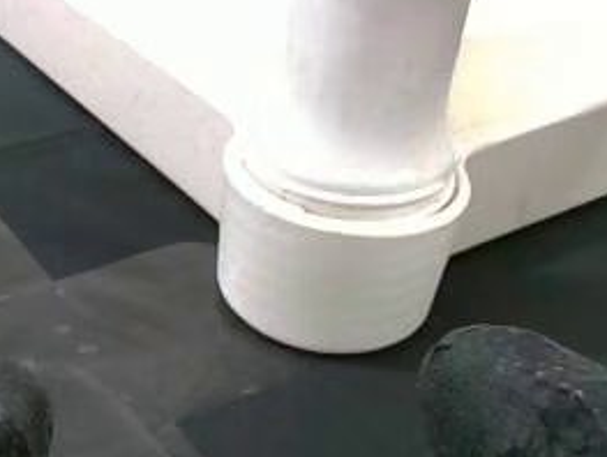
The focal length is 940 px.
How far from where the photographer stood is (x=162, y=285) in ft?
0.787

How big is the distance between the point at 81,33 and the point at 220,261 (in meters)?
0.098

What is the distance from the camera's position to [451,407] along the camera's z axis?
0.094 m

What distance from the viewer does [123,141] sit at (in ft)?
0.967

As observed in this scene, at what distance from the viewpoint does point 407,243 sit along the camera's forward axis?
21.0 cm

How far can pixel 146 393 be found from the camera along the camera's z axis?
208mm

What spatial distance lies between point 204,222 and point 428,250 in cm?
7.7

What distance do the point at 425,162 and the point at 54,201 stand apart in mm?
113

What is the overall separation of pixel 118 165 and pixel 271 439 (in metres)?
0.116

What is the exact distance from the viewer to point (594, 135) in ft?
0.894

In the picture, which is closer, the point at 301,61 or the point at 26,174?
the point at 301,61

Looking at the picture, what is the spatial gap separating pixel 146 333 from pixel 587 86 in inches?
5.61

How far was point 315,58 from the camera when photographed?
0.640ft

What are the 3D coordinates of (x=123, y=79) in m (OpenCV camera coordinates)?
(-0.054, -0.044, 0.279)

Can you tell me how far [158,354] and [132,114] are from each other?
9.0 cm

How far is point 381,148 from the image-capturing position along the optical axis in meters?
0.203

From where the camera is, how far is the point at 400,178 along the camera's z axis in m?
0.206

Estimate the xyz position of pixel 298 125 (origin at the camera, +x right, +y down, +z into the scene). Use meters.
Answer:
(-0.002, -0.022, 0.205)

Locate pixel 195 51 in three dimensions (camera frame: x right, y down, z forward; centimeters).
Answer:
(-3.2, -5.1, 27.1)
